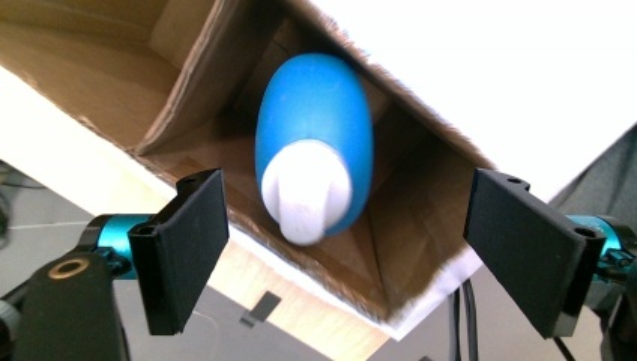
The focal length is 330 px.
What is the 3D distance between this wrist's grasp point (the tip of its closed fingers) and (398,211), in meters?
0.14

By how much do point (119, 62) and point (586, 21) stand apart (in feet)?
1.19

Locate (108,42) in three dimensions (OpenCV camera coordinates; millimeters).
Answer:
(-156, -102, 240)

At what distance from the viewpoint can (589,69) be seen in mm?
277

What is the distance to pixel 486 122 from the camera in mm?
295

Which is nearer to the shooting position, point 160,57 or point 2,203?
point 160,57

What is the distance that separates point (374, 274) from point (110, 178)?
1.001 feet

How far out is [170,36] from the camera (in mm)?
292

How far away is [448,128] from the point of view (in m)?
0.14

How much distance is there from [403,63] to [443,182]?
0.12 metres

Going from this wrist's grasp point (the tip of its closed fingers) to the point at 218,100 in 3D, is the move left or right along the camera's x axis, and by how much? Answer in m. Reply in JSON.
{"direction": "left", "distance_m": 0.078}

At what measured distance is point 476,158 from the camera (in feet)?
0.47

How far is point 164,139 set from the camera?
0.513 feet

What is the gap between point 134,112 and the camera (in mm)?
182

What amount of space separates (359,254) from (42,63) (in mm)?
204

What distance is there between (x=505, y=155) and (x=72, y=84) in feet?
1.09

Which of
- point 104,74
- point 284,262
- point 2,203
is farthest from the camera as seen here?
point 2,203

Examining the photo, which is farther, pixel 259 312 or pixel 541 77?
pixel 259 312

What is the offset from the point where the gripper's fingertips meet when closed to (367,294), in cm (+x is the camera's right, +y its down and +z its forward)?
(1.7, 5.6, 6.7)

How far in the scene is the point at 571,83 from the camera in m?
0.28

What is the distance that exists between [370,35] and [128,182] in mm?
290

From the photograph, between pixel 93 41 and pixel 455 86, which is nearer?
pixel 93 41

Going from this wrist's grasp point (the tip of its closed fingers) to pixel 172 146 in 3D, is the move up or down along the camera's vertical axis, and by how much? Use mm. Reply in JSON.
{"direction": "up", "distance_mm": 25}

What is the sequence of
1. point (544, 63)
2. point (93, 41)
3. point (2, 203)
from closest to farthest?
point (93, 41) → point (544, 63) → point (2, 203)

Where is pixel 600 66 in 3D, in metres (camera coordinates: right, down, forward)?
(0.239, -0.097, 0.275)

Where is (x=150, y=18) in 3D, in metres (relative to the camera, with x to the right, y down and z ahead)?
(-0.144, -0.139, 0.278)

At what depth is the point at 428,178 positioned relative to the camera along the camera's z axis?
23.7 cm
